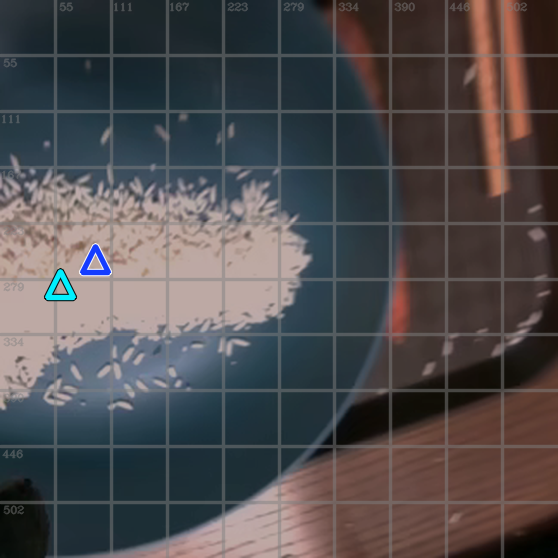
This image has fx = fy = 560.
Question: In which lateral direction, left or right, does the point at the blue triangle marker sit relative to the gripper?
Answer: left

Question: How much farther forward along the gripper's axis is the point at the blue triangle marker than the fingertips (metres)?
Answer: 0.122

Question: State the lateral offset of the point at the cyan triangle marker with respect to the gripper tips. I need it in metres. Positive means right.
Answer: -0.088

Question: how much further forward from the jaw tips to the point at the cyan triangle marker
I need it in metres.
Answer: 0.116

